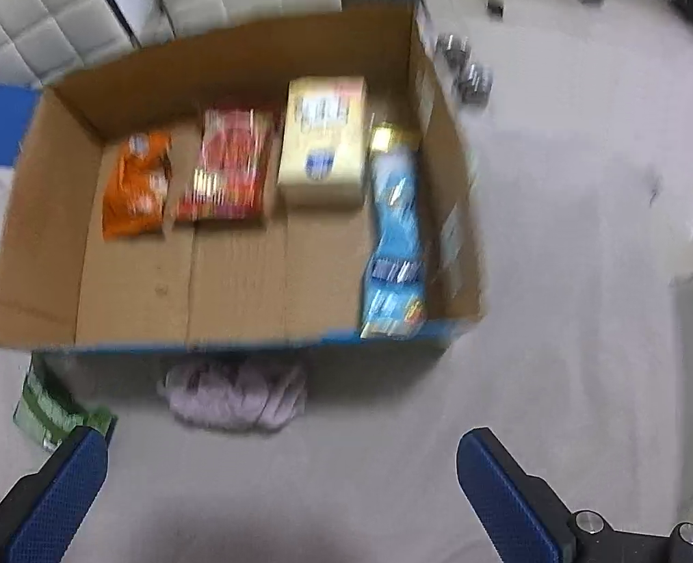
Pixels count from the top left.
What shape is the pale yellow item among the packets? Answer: It is a rectangular box shape.
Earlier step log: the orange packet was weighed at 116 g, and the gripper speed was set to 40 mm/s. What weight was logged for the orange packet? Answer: 116 g
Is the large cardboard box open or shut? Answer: The large cardboard box is open.
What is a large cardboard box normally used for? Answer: Holding or transporting items
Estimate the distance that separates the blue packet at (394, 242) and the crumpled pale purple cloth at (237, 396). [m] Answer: 0.156 m
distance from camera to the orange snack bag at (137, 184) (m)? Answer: 0.331 m
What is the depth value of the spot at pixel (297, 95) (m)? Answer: 0.321 m
